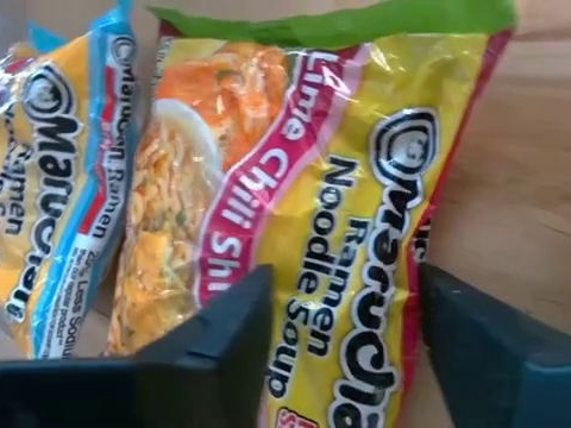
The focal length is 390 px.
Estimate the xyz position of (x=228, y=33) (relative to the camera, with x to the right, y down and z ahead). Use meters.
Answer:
(-0.017, -0.054, 0.116)

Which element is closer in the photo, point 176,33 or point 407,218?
point 407,218

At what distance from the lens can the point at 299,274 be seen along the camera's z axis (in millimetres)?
95

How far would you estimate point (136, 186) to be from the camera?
0.13 meters

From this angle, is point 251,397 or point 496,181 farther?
point 496,181

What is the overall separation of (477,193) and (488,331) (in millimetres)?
50

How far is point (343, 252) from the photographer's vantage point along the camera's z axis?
0.09m

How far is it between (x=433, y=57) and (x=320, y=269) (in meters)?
0.06

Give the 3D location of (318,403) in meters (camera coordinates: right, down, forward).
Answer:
(0.008, 0.046, 0.093)

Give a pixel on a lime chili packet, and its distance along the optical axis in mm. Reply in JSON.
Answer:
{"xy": [331, 203], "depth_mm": 94}

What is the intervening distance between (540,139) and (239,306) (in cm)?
8.6

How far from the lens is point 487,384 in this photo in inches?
2.61

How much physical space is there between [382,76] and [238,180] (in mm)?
45

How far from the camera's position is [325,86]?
9.6 centimetres

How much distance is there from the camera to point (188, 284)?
0.11 metres

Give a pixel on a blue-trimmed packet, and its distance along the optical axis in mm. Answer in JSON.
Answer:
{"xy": [45, 178], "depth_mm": 152}

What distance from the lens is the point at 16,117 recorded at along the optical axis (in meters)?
0.15

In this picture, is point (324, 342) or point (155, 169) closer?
point (324, 342)

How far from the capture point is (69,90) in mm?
145
